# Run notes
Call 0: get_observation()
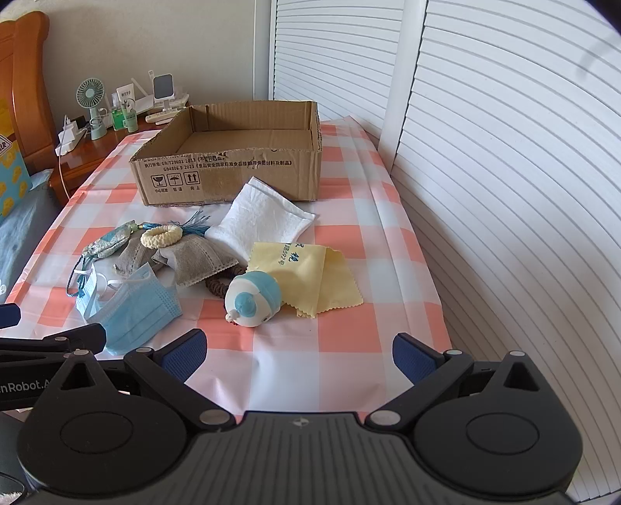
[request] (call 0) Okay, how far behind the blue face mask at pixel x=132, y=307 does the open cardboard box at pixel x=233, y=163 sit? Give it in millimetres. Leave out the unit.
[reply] 106
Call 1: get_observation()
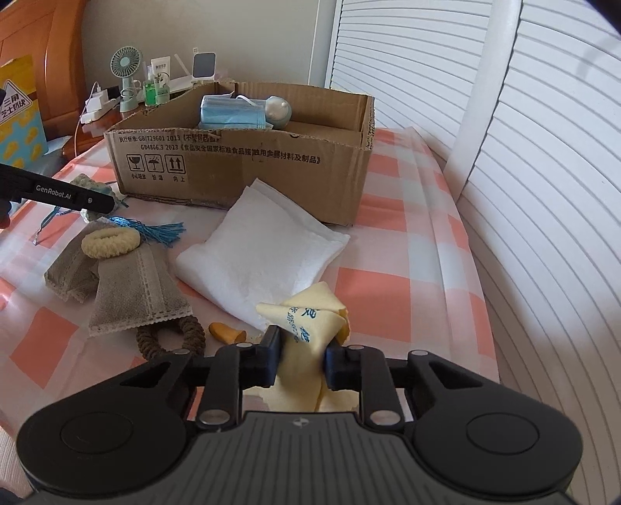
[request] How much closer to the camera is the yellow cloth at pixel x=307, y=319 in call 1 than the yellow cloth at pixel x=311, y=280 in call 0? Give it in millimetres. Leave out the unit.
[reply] 146
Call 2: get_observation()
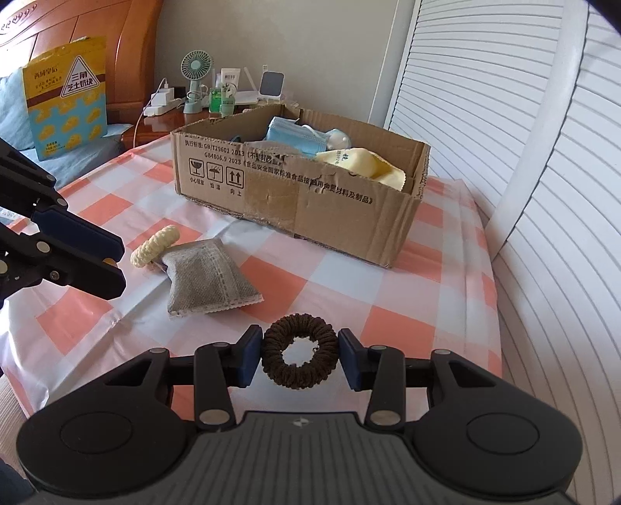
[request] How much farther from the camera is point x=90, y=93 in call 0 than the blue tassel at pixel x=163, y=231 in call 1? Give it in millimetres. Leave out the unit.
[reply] 381
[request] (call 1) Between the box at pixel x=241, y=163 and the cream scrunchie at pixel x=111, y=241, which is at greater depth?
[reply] box
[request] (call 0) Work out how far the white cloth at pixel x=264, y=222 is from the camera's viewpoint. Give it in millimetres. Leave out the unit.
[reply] 334
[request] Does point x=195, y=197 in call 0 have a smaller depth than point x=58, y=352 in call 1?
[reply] nope
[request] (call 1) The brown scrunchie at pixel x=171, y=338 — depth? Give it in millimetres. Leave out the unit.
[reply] 165
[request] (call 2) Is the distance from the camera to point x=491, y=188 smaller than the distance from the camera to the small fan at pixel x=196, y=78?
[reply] yep
